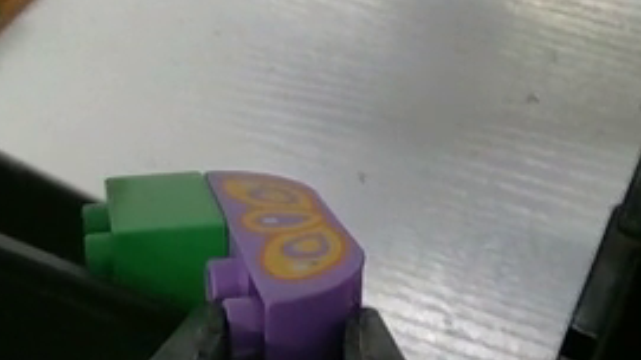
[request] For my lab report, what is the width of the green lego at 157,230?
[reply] About 24 mm, judging by the image.
